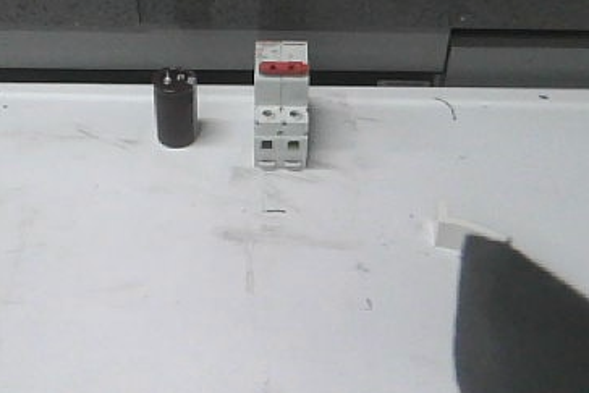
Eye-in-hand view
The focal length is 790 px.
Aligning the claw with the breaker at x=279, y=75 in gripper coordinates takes 2 inches to the right and 4 inches down.
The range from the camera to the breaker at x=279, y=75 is 20 inches.
